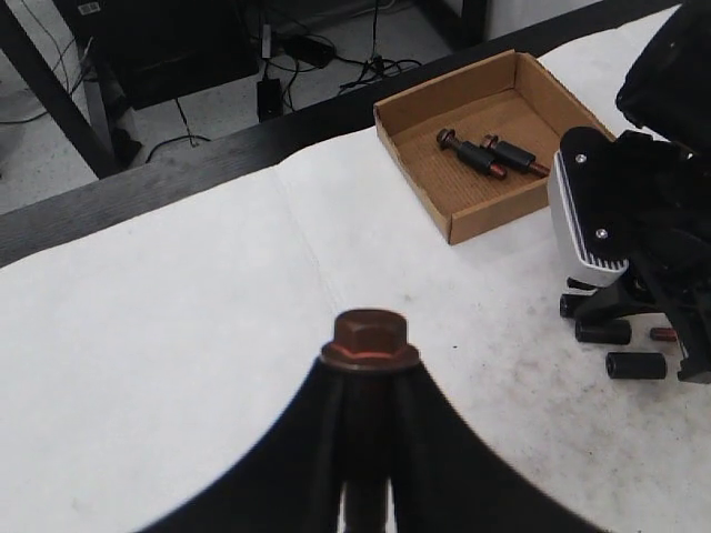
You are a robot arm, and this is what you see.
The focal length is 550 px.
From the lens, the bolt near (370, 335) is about 0.108 m away.
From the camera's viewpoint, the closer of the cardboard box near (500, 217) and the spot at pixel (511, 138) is the cardboard box near (500, 217).
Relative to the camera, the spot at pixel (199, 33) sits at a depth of 1.600 m.
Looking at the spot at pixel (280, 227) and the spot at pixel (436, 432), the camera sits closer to the spot at pixel (436, 432).
